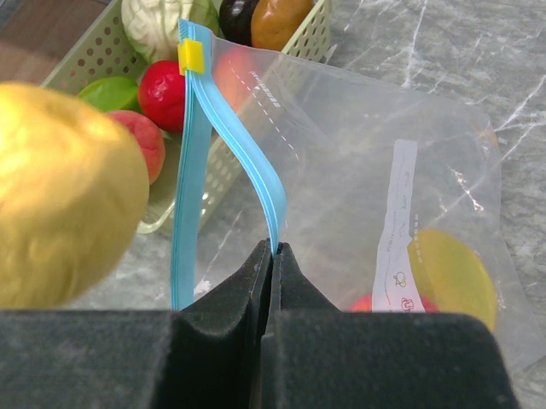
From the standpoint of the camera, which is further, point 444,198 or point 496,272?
point 444,198

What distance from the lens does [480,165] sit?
1.123 feet

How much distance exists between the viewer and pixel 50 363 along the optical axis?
3.1 centimetres

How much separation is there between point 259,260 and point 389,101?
319 millimetres

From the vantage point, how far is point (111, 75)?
0.43m

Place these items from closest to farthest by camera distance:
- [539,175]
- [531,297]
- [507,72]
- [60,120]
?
1. [60,120]
2. [531,297]
3. [539,175]
4. [507,72]

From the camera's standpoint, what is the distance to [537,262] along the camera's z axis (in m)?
0.31

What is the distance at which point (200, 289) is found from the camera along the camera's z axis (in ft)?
1.21

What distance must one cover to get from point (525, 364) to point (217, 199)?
1.005 feet

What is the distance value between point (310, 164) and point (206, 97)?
236mm

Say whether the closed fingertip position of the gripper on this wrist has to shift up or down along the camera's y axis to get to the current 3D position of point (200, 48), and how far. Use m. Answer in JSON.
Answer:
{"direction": "up", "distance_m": 0.086}

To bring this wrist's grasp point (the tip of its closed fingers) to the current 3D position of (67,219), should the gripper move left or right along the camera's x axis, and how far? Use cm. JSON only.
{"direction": "left", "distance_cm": 5.9}

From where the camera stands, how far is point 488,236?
1.060 feet

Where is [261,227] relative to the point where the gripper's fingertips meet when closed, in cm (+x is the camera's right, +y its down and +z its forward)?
(-1.2, 0.5, 22.4)

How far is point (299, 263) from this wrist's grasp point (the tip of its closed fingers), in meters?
0.21

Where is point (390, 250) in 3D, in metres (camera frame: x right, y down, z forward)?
(0.109, 0.042, 0.339)

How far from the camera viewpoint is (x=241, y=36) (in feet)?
1.29

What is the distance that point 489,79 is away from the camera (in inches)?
14.35

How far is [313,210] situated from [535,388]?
0.23 meters

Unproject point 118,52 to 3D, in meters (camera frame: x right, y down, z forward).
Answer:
(-0.175, -0.172, 0.423)

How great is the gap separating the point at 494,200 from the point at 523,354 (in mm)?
132

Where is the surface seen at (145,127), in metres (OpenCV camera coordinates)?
(-0.125, -0.076, 0.367)

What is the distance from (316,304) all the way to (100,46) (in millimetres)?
424

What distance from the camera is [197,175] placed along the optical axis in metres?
0.17

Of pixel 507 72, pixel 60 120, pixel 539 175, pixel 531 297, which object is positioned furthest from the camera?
pixel 507 72

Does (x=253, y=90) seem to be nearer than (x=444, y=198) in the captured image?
No

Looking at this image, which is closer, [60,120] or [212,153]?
[60,120]
